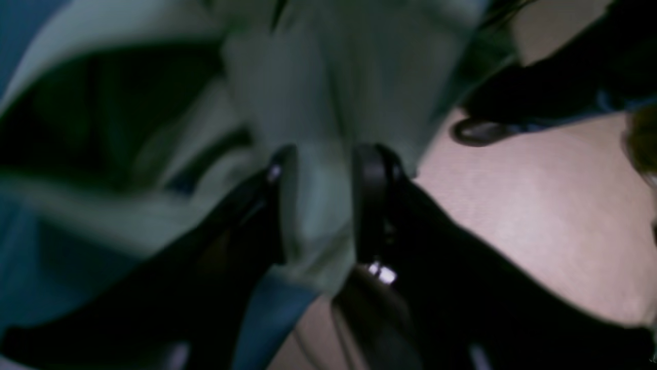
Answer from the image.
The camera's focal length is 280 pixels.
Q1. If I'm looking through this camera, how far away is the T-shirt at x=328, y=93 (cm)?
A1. Around 17.2 centimeters

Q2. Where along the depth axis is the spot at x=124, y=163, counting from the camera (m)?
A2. Around 0.159 meters

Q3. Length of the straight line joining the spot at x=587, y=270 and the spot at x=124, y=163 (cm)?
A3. Around 147.3 centimeters

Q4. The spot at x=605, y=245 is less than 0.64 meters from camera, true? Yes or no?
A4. No

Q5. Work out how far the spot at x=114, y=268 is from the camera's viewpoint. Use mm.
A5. Around 154 millimeters

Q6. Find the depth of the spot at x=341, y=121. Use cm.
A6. Around 17.3 centimeters

